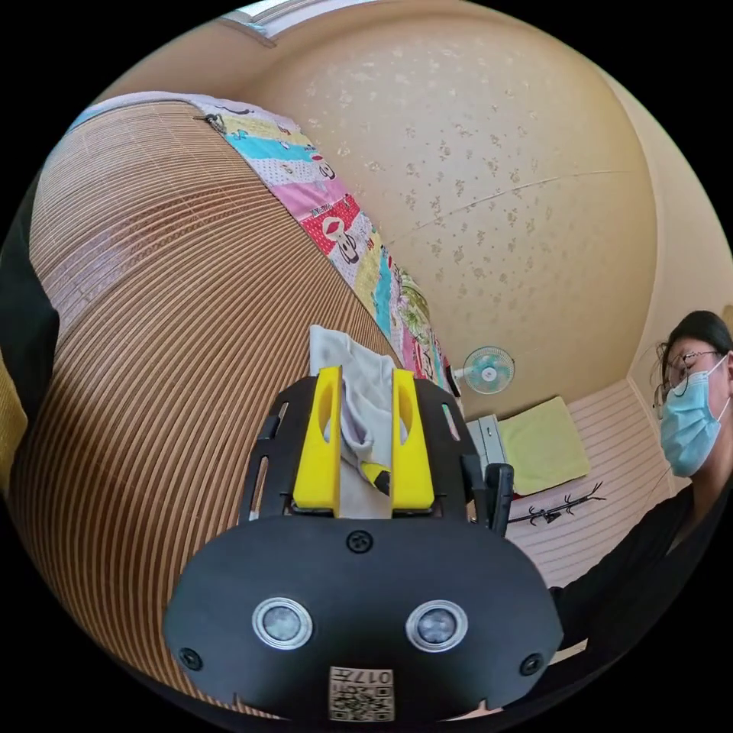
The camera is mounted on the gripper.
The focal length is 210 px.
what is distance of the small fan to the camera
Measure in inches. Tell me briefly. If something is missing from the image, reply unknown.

The camera is 55 inches from the small fan.

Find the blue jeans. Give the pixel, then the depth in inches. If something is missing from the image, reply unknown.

unknown

